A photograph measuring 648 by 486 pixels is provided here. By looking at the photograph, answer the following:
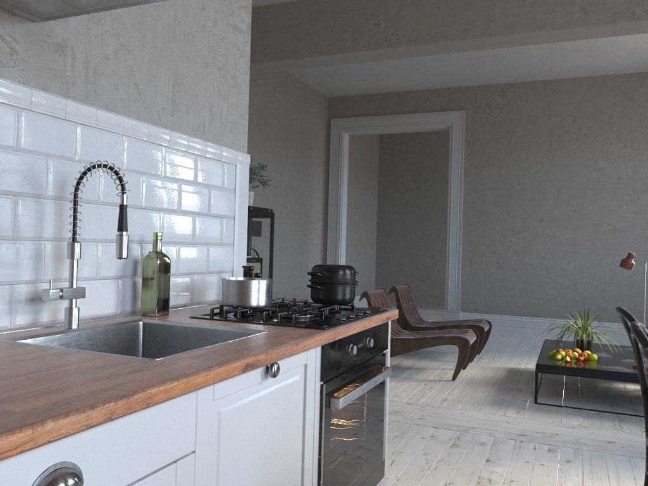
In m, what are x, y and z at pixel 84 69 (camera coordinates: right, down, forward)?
(-0.83, -0.54, 1.76)

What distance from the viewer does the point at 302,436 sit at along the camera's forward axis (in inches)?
62.2

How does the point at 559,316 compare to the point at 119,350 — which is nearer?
the point at 119,350

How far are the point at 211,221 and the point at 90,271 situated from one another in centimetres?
64

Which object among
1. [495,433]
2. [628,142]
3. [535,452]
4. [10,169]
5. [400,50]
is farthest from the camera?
[628,142]

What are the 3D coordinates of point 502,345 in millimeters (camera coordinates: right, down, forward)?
(1824, 1211, 6640)

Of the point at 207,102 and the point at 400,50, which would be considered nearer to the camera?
the point at 207,102

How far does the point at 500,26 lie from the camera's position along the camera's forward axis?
4.35 meters

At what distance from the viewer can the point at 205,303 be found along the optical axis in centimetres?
229

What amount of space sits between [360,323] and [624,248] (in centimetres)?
585

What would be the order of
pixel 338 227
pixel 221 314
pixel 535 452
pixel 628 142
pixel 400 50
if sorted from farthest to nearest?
pixel 338 227 → pixel 628 142 → pixel 400 50 → pixel 535 452 → pixel 221 314

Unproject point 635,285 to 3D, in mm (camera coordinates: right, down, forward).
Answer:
(3419, 502, 6682)

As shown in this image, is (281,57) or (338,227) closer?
(281,57)

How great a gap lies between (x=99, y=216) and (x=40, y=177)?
234 mm

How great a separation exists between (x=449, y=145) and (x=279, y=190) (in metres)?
2.39

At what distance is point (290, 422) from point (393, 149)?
9.11 m

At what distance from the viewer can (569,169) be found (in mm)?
6981

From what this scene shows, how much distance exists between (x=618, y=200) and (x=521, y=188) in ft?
3.75

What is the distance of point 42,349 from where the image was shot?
4.10 ft

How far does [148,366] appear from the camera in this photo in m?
1.12

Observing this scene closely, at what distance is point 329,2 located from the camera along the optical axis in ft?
16.1

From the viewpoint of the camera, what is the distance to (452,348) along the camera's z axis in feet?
20.6

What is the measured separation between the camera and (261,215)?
5.38 m
